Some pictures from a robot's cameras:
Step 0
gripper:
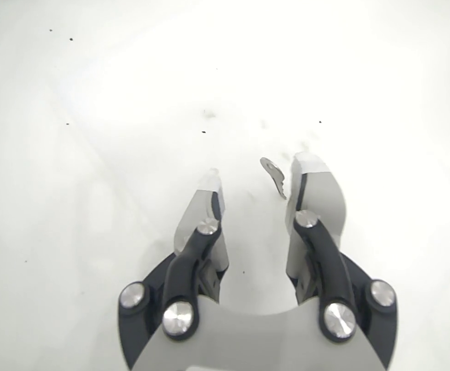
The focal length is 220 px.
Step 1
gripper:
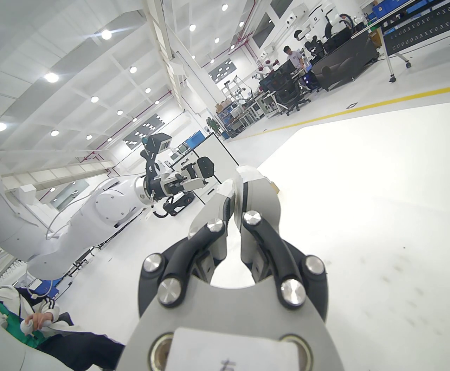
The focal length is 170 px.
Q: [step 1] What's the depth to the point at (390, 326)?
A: 13.6 cm
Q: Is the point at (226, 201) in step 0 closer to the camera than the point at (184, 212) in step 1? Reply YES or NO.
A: YES
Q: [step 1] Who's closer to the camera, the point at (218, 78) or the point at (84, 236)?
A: the point at (84, 236)
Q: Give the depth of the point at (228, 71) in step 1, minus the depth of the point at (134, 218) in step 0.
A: 617.0 cm
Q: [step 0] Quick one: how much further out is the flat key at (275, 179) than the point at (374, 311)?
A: 8.8 cm
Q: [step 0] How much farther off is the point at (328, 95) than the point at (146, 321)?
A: 9.4 cm
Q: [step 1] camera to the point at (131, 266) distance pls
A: 296.7 cm
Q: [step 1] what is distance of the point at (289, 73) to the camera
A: 427.3 cm
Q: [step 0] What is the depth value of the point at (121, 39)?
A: 18.2 cm
